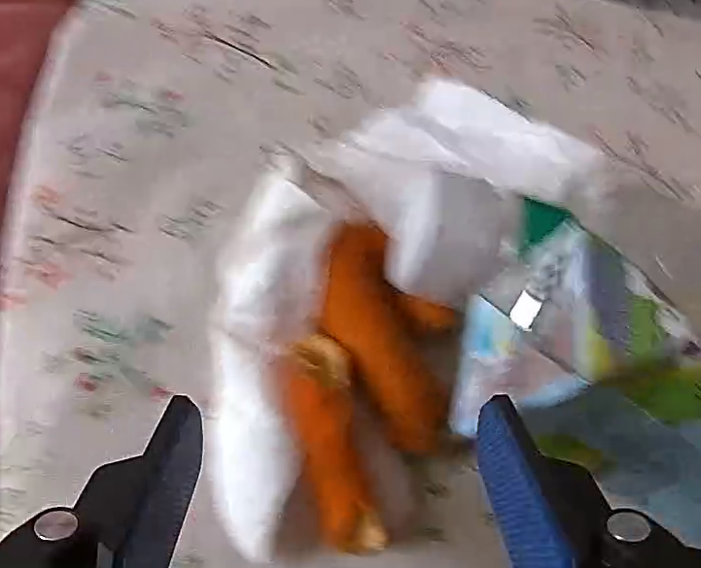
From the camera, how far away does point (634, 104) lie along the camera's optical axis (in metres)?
0.314

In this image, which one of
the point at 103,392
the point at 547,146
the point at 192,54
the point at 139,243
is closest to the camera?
the point at 103,392

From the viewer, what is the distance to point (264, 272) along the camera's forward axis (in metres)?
0.175

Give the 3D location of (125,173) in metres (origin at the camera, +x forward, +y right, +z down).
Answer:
(0.217, -0.086, -0.042)

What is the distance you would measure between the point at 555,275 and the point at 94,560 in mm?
110

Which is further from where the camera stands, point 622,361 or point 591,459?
point 591,459

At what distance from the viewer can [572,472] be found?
91 mm

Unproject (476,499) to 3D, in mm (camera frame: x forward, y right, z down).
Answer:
(174, 39, 67)

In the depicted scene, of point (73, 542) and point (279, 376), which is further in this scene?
point (279, 376)

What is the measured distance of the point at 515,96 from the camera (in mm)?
293

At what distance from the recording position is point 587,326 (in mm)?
117

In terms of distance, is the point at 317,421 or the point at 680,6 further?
the point at 680,6

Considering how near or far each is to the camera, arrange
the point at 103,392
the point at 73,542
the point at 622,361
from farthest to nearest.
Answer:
the point at 103,392, the point at 622,361, the point at 73,542

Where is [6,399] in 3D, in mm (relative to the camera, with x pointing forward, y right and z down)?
(162, -106, 37)

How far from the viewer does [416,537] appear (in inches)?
6.46

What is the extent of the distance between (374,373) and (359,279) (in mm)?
30

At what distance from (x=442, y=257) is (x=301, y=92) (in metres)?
0.132

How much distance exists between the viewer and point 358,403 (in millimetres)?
177

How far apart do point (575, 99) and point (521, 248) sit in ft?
0.597

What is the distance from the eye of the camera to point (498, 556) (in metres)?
0.164

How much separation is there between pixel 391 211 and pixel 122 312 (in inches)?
3.79

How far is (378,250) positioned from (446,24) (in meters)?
0.188

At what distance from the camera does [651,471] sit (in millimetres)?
150
